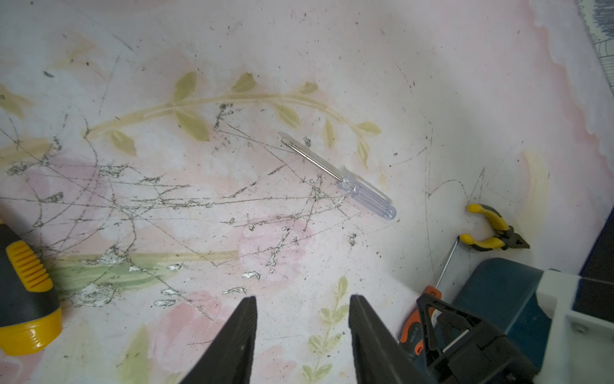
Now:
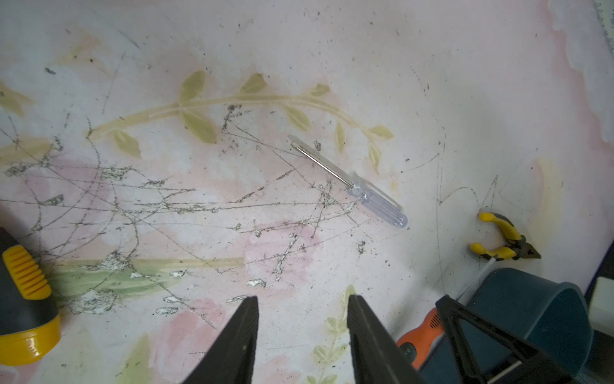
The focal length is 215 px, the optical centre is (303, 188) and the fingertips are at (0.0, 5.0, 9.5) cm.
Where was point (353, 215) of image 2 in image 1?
[344, 208]
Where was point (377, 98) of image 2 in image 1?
[364, 94]
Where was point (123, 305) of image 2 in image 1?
[122, 298]
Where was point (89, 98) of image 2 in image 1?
[86, 99]
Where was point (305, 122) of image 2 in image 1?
[294, 119]
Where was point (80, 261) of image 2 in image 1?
[80, 256]
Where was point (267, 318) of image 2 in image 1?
[262, 309]
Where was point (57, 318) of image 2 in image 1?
[59, 310]
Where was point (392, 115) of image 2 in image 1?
[379, 111]
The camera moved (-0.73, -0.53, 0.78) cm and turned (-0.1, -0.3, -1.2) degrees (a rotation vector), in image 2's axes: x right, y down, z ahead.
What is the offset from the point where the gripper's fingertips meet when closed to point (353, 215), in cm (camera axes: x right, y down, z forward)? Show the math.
Same point in image 1: (344, 208)
Lens distortion: small
Corrected for the turn = (344, 208) rotated by (0.1, 0.3, 1.2) degrees = (345, 209)
Shift in x = 345 - 353 = -8 px, too small to triangulate
Depth ≈ 21.9 cm
Right of the camera ≈ 5.1 cm
Down from the camera ≈ 2.6 cm
Offset = (right, down, depth) - fingertips = (5.1, 2.6, 21.9) - (0.0, 5.0, 9.5) = (5.1, -2.4, 12.4) cm
Would the fingertips close on that exact spot? no
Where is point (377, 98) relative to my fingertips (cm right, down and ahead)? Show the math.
Same point in image 1: (364, 94)
Lens distortion: small
Corrected for the turn = (364, 94) rotated by (0.1, 0.3, 1.2) degrees = (367, 95)
Shift in x = 367 - 377 = -10 px
Pixels from centre = 367 - 303 = 64 px
Depth = (focal length * move right - pixels from centre * move ahead) / shift = (215 * (-0.73) - 64 * 0.78) / (-10) = (-156.95 - 49.92) / (-10) = -206.87 / (-10) = 20.7 cm
Right of the camera ≈ 7.1 cm
Down from the camera ≈ -8.1 cm
Offset = (right, down, depth) - fingertips = (7.1, -8.1, 20.7) - (0.0, 5.0, 9.5) = (7.1, -13.1, 11.2) cm
Would the fingertips close on that exact spot? no
